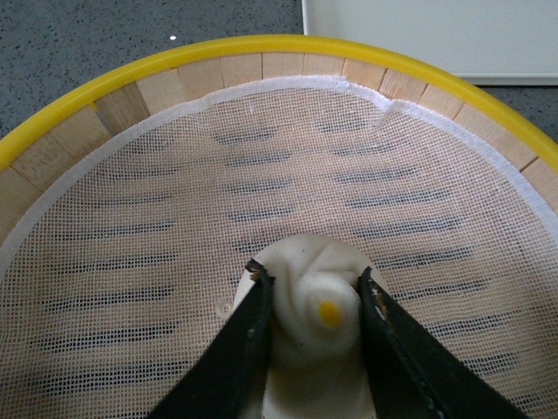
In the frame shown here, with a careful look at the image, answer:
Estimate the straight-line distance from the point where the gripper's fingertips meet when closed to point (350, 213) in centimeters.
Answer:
4.9

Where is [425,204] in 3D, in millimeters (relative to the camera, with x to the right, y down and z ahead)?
(60, -4, 141)

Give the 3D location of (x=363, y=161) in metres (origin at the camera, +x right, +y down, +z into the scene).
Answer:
(0.036, -0.023, 0.149)

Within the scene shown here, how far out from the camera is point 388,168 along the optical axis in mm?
147

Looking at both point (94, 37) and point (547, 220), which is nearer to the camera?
point (547, 220)

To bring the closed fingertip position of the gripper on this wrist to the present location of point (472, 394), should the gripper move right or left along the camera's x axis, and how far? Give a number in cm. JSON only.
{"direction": "right", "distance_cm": 2.4}

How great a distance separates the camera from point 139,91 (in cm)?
13.2

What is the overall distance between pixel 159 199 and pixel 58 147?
0.04 m

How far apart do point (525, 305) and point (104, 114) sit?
6.60 inches

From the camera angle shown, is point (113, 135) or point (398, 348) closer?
point (398, 348)

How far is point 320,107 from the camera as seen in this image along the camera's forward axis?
5.91 inches

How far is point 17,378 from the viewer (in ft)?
0.34

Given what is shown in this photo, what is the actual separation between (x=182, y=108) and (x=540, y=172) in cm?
13.5

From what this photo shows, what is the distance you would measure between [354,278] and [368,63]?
8.9 centimetres

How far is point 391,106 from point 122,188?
114 mm

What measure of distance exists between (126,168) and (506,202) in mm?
147

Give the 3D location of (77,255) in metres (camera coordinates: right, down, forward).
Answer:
(-0.073, 0.015, 0.125)

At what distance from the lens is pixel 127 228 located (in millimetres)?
133

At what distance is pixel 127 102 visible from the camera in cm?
13.2

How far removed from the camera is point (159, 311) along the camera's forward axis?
4.76 inches

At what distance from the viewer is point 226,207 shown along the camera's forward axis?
0.14 meters

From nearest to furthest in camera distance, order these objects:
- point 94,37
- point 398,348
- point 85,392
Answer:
point 398,348, point 85,392, point 94,37

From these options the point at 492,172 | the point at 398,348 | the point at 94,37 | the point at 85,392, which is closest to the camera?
the point at 398,348

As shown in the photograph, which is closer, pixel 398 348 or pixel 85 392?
pixel 398 348

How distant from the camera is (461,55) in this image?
0.752ft

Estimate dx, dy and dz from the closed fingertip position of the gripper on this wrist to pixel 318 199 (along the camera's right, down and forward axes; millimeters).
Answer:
(8, -28, 41)

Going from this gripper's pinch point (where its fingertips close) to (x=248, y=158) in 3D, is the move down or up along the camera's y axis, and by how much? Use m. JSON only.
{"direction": "up", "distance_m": 0.046}
